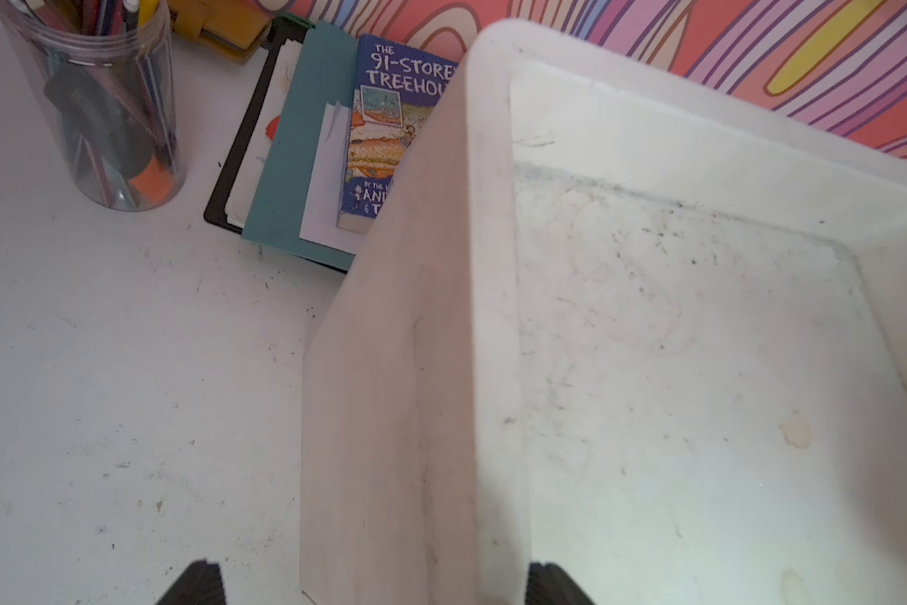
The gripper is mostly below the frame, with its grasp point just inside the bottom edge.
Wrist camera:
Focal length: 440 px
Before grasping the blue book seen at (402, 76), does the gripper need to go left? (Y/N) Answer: N
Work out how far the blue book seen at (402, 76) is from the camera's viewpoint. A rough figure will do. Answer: 0.43 meters
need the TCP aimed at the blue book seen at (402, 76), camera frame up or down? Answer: up
